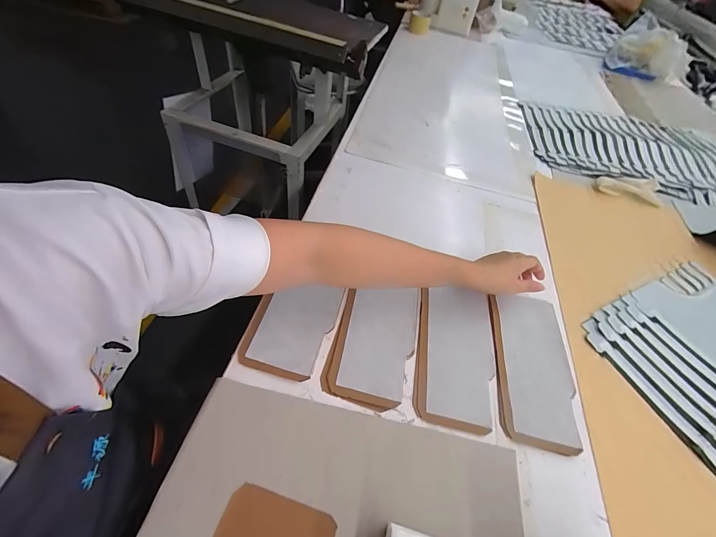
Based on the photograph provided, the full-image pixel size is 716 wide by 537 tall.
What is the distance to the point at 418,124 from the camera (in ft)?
2.782

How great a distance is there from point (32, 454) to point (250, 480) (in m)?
0.181

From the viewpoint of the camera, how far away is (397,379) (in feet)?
1.336

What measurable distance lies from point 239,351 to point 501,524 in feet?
1.122

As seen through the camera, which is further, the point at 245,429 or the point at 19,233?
the point at 245,429

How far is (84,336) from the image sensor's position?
0.685 feet

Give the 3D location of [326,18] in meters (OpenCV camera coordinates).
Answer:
(-0.091, -0.722, 0.921)

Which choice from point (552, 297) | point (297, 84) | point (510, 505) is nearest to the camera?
point (510, 505)

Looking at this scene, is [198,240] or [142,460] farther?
[142,460]

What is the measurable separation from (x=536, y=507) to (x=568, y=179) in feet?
2.351

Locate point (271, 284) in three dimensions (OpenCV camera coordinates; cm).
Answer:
(-9.6, 1.7, 35.2)

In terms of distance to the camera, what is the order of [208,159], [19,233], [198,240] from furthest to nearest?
[208,159], [198,240], [19,233]

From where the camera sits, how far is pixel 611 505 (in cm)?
35.4

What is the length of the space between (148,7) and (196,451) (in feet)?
3.108

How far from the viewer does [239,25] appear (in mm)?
758

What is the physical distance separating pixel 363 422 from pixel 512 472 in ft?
0.578

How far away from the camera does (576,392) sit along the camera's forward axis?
0.433m

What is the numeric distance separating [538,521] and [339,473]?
0.215 metres

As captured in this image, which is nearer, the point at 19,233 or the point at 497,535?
the point at 19,233

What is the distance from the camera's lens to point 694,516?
1.169ft

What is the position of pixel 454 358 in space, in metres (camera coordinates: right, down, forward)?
(0.132, 0.123, 0.437)

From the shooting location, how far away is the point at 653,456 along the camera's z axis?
0.391 metres

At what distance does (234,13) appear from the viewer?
2.542 ft
